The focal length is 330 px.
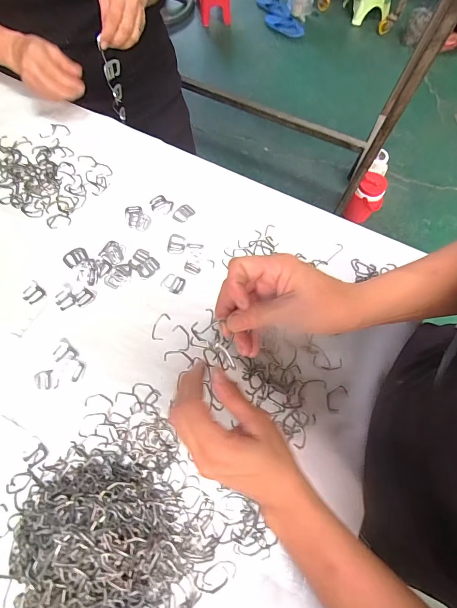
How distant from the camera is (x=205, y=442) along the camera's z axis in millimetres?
237

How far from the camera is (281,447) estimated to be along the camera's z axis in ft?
0.828

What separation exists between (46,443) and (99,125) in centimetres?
51.0

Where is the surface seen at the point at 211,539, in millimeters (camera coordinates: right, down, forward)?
(-19, 259, 358)

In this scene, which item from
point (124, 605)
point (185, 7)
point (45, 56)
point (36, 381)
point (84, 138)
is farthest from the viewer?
point (185, 7)

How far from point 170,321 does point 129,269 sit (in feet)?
0.328

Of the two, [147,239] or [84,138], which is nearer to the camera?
[147,239]

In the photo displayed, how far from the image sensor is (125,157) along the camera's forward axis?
1.785 ft

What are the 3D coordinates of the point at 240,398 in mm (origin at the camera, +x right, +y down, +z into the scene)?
(9, 74, 255)

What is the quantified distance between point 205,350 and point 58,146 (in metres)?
0.430

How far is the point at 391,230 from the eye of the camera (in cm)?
141.1

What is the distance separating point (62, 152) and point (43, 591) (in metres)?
0.589

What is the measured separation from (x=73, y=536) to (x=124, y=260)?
13.00 inches

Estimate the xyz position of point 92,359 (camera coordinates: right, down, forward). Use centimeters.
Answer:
(-17.8, 7.3, 42.8)

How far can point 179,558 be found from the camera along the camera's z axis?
35.1cm

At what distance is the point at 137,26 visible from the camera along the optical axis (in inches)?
20.22

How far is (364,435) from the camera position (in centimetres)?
39.9

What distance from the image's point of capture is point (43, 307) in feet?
1.478

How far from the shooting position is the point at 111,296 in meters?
0.459

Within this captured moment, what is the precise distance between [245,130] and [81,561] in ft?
5.619

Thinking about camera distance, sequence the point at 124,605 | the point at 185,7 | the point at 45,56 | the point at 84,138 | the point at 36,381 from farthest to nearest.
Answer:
1. the point at 185,7
2. the point at 84,138
3. the point at 45,56
4. the point at 36,381
5. the point at 124,605

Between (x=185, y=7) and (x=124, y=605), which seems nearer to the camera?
(x=124, y=605)
